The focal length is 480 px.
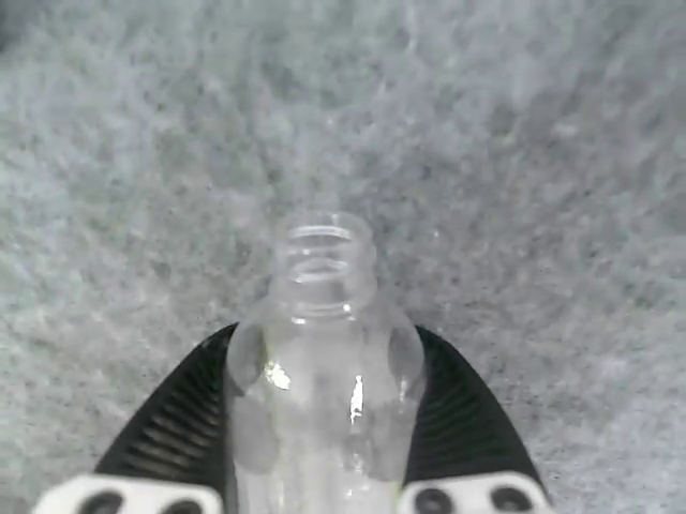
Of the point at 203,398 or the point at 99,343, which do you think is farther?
the point at 99,343

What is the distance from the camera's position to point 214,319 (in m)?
0.130

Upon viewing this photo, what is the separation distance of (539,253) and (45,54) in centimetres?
12.0

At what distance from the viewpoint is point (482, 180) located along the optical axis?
0.362 ft

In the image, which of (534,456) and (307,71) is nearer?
(307,71)

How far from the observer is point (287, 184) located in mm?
113

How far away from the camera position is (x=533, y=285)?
0.398 feet

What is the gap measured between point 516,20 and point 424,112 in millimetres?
24

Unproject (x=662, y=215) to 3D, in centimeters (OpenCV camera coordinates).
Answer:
(7.1, -1.0, 11.2)

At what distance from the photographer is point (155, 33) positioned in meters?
0.101

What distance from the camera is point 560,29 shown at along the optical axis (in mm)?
96

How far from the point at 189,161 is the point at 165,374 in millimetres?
63

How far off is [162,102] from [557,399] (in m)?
0.128

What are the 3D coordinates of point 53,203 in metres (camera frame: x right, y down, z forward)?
(-0.073, -0.013, 0.118)

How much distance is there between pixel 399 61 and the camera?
0.329ft

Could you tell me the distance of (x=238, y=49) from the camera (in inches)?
3.98

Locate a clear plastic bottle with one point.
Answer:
[323, 278]
